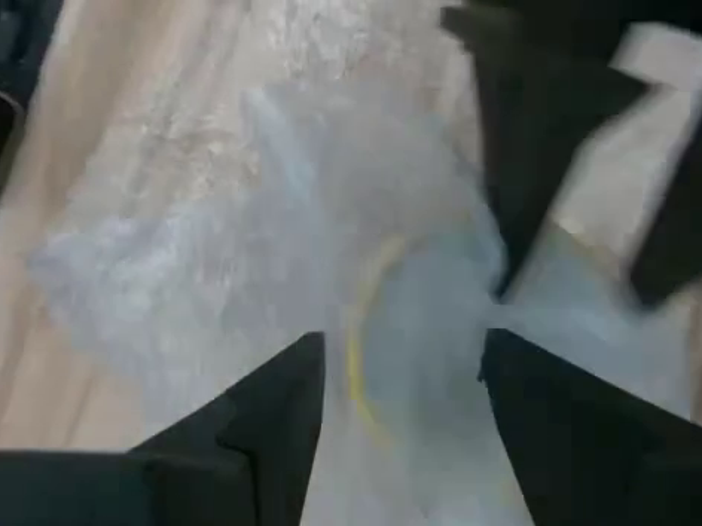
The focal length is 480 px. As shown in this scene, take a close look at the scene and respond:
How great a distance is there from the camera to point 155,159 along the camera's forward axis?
0.783 feet

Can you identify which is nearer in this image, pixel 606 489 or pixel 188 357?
pixel 606 489

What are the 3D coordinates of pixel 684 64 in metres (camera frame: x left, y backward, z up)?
(-0.201, -0.285, 0.120)

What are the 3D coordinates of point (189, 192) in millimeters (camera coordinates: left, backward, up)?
(80, -240, 35)

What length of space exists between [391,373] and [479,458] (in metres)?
0.067

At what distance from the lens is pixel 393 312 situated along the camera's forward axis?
0.249 meters

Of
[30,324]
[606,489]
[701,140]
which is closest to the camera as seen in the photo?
[606,489]

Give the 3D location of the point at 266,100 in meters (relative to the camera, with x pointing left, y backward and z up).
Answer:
(0.043, -0.249, 0.084)

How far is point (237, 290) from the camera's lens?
0.241 meters

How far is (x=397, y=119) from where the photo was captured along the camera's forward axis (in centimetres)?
25.9

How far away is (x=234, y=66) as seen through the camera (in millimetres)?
247

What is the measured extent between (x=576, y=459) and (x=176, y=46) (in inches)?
9.96

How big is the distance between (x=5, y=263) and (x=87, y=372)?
0.063 metres

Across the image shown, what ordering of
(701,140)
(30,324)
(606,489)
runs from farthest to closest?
(30,324) > (701,140) > (606,489)

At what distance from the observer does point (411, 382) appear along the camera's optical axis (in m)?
0.249

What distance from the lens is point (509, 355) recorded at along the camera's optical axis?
9.1cm

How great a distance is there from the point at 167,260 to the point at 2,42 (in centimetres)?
12.2

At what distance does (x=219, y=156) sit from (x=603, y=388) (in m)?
0.212

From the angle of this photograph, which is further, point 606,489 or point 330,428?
point 330,428

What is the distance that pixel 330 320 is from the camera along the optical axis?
0.246 metres

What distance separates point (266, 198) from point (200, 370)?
0.091m

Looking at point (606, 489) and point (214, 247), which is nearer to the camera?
point (606, 489)

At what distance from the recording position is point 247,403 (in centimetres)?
7.0
